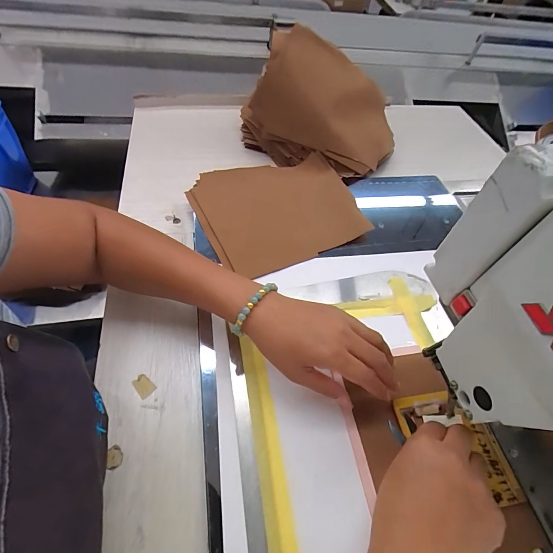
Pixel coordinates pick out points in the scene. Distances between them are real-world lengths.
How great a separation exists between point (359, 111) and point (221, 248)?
42.4cm

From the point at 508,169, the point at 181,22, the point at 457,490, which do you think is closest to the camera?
the point at 508,169

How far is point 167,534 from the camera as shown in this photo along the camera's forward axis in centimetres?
27.6

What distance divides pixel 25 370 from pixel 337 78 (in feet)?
2.035

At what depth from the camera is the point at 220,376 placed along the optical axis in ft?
1.140

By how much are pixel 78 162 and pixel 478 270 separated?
38.99 inches

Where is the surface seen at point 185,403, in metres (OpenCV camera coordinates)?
(-0.098, 0.137, 0.342)

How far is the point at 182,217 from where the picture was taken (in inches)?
19.90

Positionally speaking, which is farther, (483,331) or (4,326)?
(483,331)

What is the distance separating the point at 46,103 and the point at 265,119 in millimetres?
673

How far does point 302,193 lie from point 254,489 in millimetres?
397

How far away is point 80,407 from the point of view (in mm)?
238

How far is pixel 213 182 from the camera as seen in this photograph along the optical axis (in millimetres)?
529

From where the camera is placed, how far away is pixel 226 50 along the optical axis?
98.9 cm

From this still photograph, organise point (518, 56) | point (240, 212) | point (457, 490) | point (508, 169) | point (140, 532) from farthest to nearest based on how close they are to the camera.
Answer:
point (518, 56), point (240, 212), point (140, 532), point (457, 490), point (508, 169)

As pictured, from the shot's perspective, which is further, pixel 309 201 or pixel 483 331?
pixel 309 201

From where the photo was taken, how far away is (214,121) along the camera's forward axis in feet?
2.251

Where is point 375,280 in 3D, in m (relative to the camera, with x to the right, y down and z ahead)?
(0.137, 0.005, 0.440)

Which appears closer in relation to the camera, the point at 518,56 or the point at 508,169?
the point at 508,169

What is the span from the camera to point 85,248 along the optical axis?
33.2cm

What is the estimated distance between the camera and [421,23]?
1397mm

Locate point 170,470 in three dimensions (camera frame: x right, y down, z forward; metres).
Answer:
(-0.102, 0.186, 0.304)

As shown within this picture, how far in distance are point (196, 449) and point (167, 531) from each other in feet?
0.216
